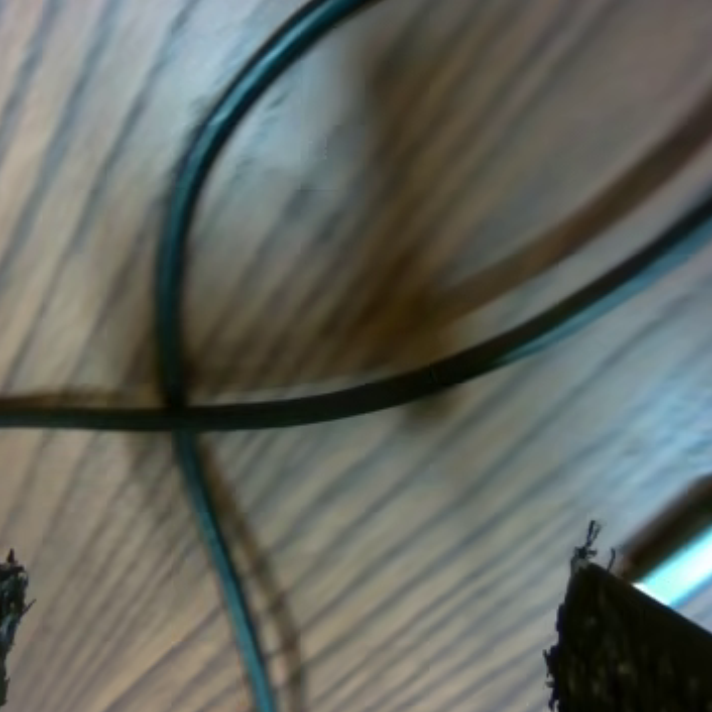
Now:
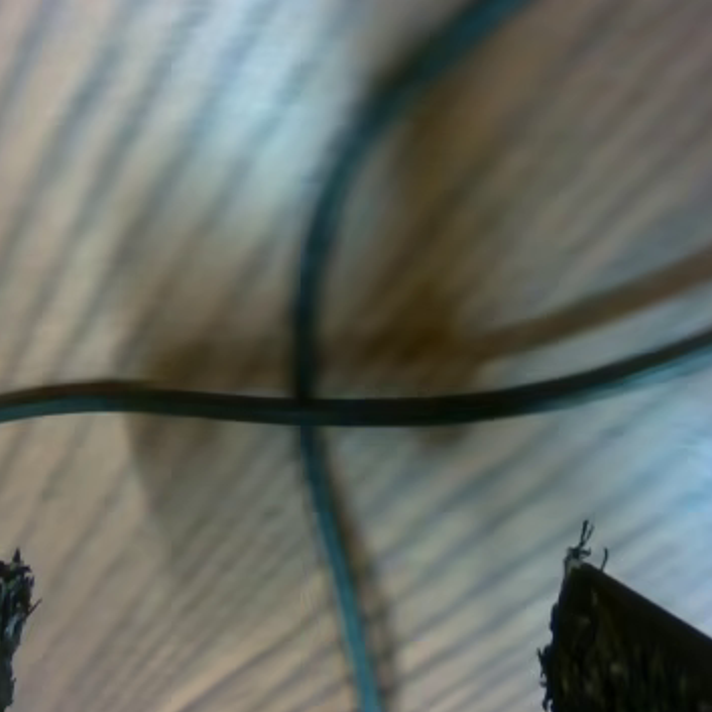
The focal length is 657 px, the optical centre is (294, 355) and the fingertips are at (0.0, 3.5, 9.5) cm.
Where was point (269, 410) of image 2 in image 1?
[151, 418]
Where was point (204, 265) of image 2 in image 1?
[72, 283]
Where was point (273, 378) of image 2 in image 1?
[147, 388]
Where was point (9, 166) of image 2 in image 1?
out of view
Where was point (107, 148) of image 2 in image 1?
out of view
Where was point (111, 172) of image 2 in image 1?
out of view
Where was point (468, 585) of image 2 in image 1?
[356, 571]
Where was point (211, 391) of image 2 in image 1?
[94, 404]
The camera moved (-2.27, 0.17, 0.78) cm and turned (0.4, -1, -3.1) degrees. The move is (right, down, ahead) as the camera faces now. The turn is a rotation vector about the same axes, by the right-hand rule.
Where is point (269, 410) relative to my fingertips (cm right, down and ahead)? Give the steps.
In image 1: (151, 418)
Lens distortion: small
With the camera's turn undone = (151, 418) rotated by (-0.4, 1, 3.1) degrees = (160, 415)
Disparity in x = 160 - 269 = -109 px
Pixels from centre = 160 - 294 = -134 px
Depth = (focal length × move right - pixels from centre × move ahead) / disparity = (657 × (-2.27) - (-134) × 0.78) / (-109) = (-1491.39 - (-104.52)) / (-109) = -1386.87 / (-109) = 12.7 cm
Right of the camera = (x - centre x) × depth / focal length = (269 - 294) × 12.7 / 657 = -0.5 cm
Down from the camera = (y - centre y) × depth / focal length = (410 - 355) × 12.7 / 657 = 1.1 cm
From the fingertips = (right, down, depth) - fingertips = (-0.5, 1.1, 12.7) - (0.0, 3.5, 9.5) = (-0.5, -2.4, 3.2) cm
Would closing now pinch that exact spot? no
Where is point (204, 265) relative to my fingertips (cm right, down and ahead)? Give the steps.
In image 1: (72, 283)
Lens distortion: small
With the camera's turn undone = (72, 283) rotated by (-0.4, 1, 3.1) degrees = (89, 277)
Disparity in x = 89 - 204 = -115 px
Pixels from centre = 89 - 294 = -205 px
Depth = (focal length × move right - pixels from centre × move ahead) / disparity = (657 × (-2.27) - (-205) × 0.78) / (-115) = (-1491.39 - (-159.9)) / (-115) = -1331.49 / (-115) = 11.6 cm
Right of the camera = (x - centre x) × depth / focal length = (204 - 294) × 11.6 / 657 = -1.6 cm
Down from the camera = (y - centre y) × depth / focal length = (265 - 355) × 11.6 / 657 = -1.6 cm
From the fingertips = (right, down, depth) - fingertips = (-1.6, -1.6, 11.6) - (0.0, 3.5, 9.5) = (-1.6, -5.1, 2.1) cm
Would closing now pinch that exact spot? no
